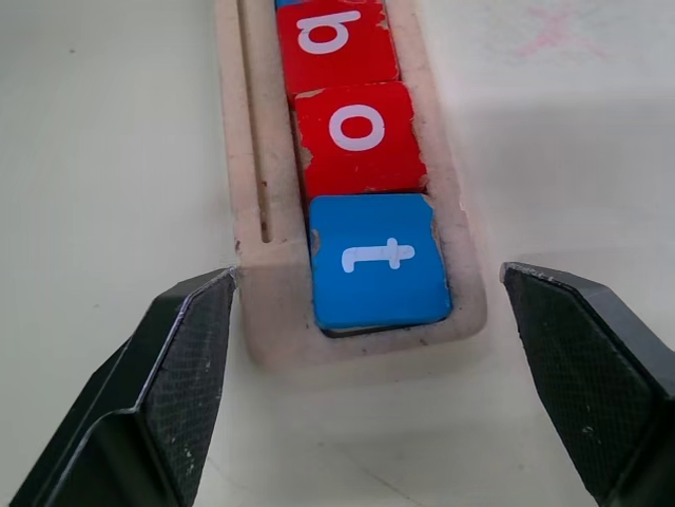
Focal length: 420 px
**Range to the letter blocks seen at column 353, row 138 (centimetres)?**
10.7 cm

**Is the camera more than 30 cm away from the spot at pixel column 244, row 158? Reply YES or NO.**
NO

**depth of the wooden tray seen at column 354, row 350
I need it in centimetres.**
10.1 cm

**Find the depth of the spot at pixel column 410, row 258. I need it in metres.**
0.097 m

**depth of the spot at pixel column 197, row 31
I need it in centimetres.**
13.3 cm

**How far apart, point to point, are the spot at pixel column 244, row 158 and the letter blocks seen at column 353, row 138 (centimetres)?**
3.2 cm

